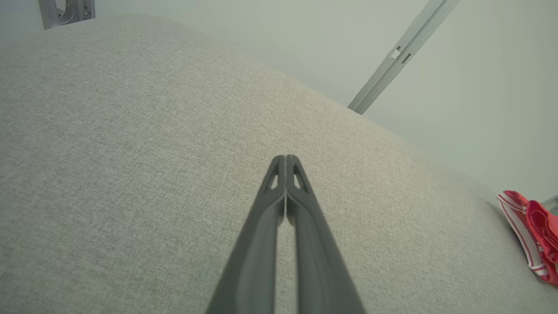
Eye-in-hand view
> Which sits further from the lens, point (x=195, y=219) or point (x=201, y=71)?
point (x=201, y=71)
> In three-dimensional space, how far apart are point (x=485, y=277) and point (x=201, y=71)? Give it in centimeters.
47.2
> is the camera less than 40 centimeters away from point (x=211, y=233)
Yes.
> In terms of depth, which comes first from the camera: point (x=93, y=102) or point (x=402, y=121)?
point (x=93, y=102)
